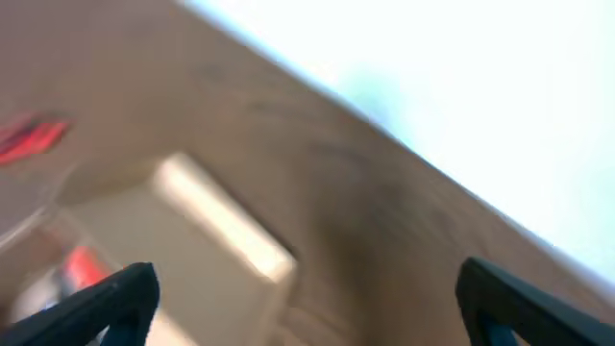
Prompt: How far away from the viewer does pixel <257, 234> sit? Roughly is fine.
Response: 39 cm

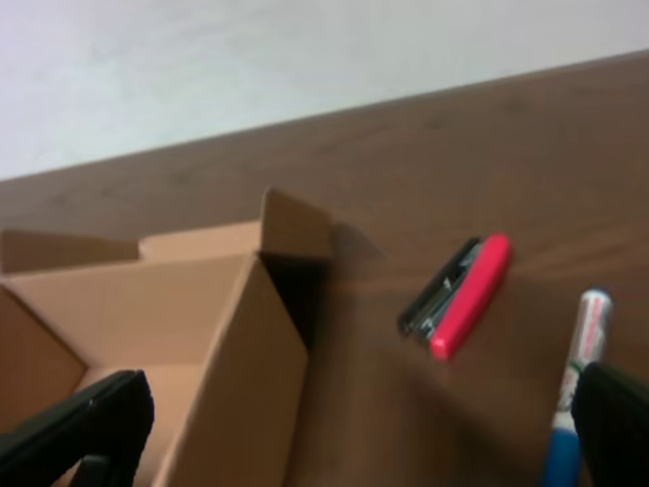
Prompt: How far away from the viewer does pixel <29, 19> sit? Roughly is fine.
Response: 56 cm

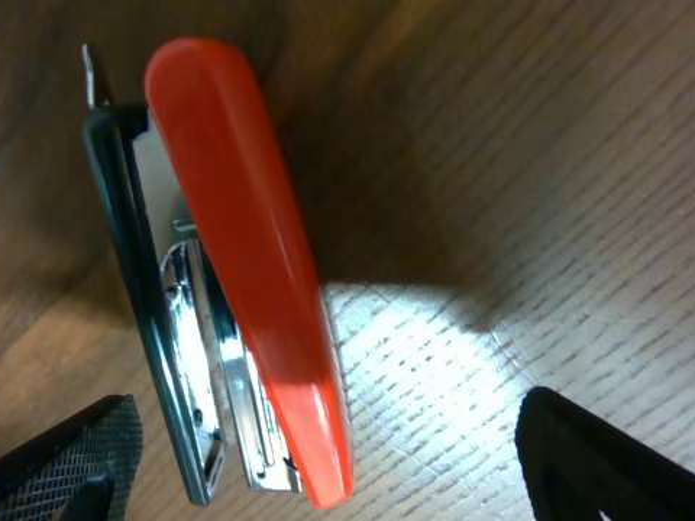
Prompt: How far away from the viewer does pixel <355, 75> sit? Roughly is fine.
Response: 10 cm

